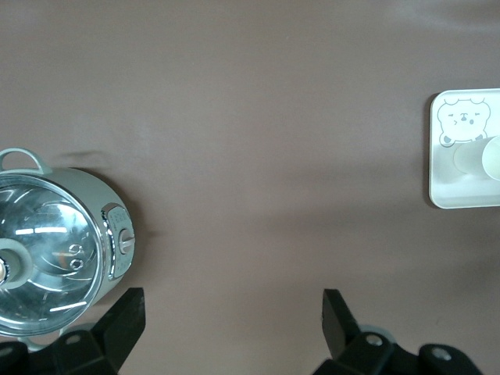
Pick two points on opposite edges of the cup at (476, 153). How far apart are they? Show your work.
Real size ≈ 5.9 cm
Edges: (476, 141), (476, 175)
Apparent size = 175 - 141 = 34 px
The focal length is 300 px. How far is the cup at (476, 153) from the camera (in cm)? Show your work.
Distance = focal length * real size / apparent size = 300 * 5.9 / 34 = 52.1 cm
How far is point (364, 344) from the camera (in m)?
0.104
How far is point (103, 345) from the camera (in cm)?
11.4
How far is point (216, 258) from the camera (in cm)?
58.1
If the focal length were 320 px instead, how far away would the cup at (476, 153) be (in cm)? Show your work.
Distance = focal length * real size / apparent size = 320 * 5.9 / 34 = 55.5 cm
